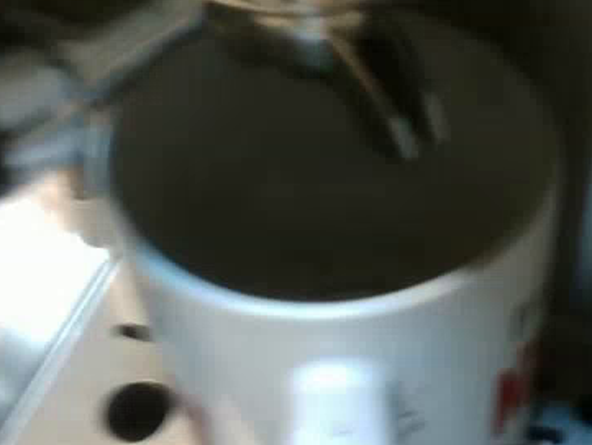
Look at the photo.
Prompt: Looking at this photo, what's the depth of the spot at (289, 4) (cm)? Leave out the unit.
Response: 13.4

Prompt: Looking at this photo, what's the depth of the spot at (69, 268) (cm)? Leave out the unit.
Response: 29.2

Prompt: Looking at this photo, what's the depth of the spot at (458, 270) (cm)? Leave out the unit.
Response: 15.4

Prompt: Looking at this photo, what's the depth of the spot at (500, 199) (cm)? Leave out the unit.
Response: 16.2

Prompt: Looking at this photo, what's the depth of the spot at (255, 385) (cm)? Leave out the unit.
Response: 16.7

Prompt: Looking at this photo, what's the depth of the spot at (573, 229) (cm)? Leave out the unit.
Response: 23.0

